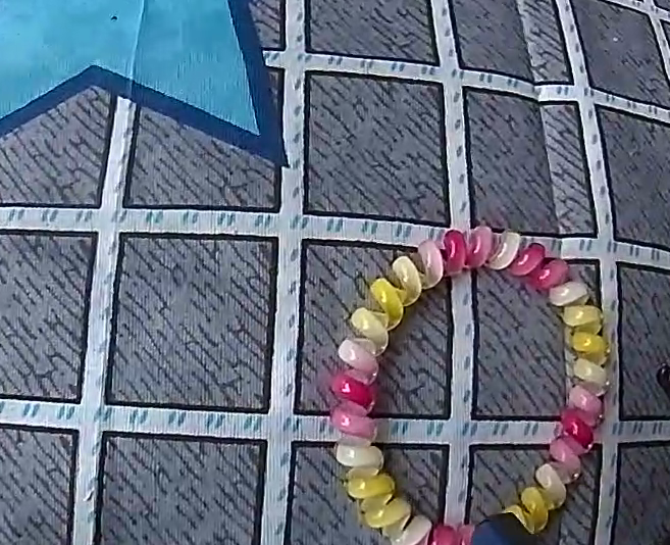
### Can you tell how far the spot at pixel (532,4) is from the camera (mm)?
about 167 mm

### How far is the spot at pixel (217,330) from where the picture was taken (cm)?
about 12.9 cm

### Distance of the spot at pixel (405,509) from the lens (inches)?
about 4.7 in

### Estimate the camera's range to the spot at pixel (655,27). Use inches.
about 7.0 in

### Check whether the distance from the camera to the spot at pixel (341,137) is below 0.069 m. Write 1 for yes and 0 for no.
0

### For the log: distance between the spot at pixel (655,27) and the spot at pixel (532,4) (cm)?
about 4.8 cm

